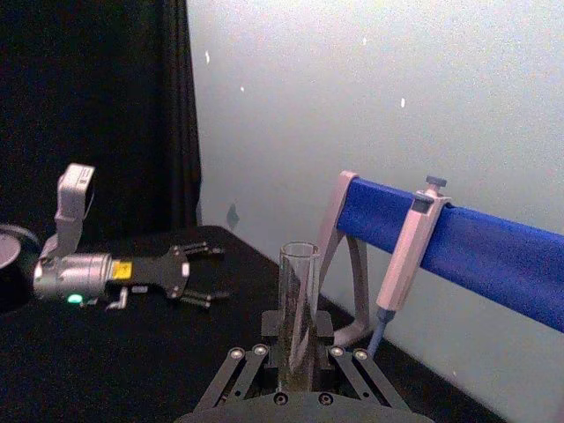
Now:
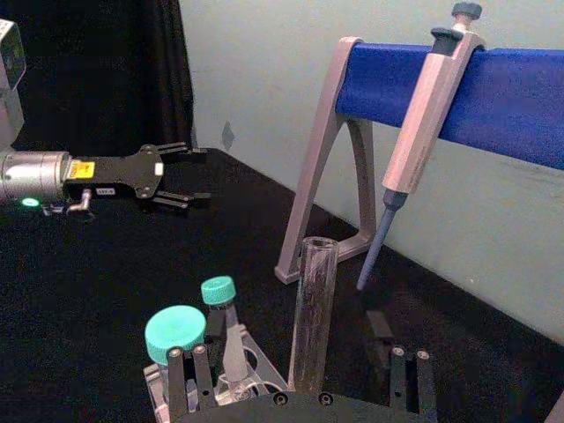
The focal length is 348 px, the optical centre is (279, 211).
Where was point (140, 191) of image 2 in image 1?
[170, 291]
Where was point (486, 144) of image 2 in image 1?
[455, 279]
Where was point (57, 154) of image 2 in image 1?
[102, 257]
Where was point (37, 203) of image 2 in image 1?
[80, 299]
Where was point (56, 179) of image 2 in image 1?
[101, 280]
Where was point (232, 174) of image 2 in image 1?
[237, 256]
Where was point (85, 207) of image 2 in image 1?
[123, 305]
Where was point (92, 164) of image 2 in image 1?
[129, 265]
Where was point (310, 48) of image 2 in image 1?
[312, 159]
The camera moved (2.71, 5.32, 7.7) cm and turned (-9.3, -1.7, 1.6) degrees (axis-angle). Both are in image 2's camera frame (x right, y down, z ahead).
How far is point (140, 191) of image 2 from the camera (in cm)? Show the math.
Same point in image 1: (170, 291)
Lens distortion: small
With the camera's turn undone = (170, 291) rotated by (9.3, 1.7, -1.6) degrees = (185, 236)
Shift in x = 185 − 140 = 45 px
Pixels from centre = 185 − 279 = -94 px
Depth = (focal length × move right − pixels from centre × move ahead) ÷ shift = (348 × 2.71 − (-94) × 7.7) ÷ 45 = (943.08 − (-723.8)) ÷ 45 = 1666.88 ÷ 45 = 37.0 cm
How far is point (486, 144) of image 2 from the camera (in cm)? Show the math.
Same point in image 1: (455, 279)
Lens distortion: small
With the camera's turn undone = (455, 279) rotated by (9.3, 1.7, -1.6) degrees = (466, 217)
Shift in y = 217 − 144 = 73 px
Pixels from centre = 217 − 211 = 6 px
Depth = (focal length × move down − pixels from centre × move ahead) ÷ shift = (348 × 5.32 − 6 × 7.7) ÷ 73 = (1851.36 − 46.2) ÷ 73 = 1805.16 ÷ 73 = 24.7 cm
